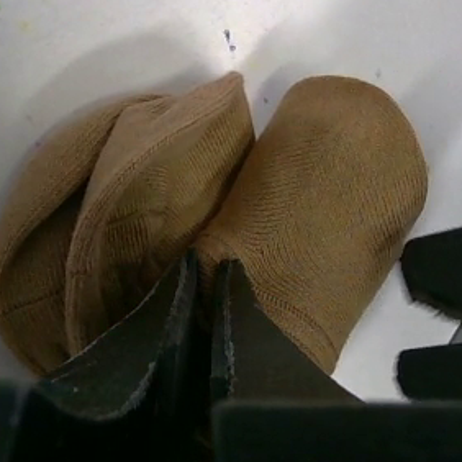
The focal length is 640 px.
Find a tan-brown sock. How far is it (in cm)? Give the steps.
Position in the image: (174, 151)
Opposite edges: (71, 351), (209, 83)
Apparent span = √((209 − 71)² + (351 − 83)²) = 301 px
True span ≈ 6.7 cm
Distance from the camera = focal length × true span ÷ apparent span = 640 × 6.7 ÷ 301 = 14.2 cm
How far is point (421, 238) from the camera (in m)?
0.151
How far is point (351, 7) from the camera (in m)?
0.213
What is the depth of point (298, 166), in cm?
15.5
